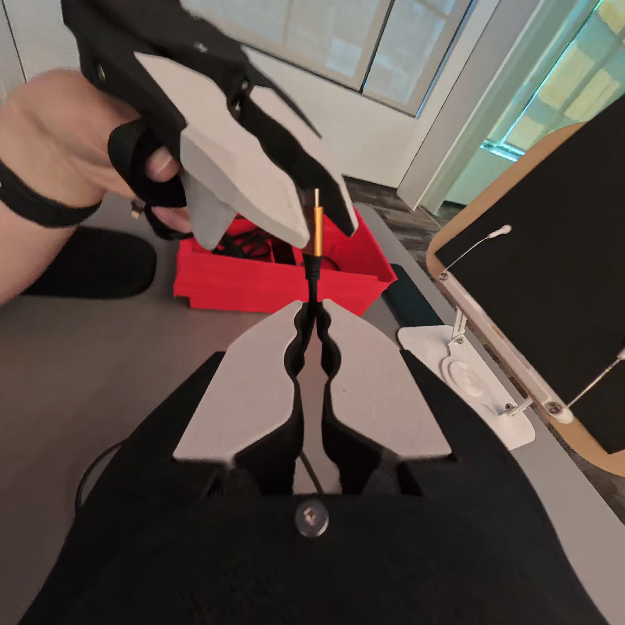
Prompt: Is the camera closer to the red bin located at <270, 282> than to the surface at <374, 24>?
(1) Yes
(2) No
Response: 1

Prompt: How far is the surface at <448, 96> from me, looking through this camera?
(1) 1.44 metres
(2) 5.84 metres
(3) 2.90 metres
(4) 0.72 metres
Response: 3

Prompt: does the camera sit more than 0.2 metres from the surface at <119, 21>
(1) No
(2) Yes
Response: 1

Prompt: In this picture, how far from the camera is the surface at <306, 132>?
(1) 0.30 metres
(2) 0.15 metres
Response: 2

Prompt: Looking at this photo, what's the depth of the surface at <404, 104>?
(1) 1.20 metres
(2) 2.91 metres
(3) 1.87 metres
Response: 2

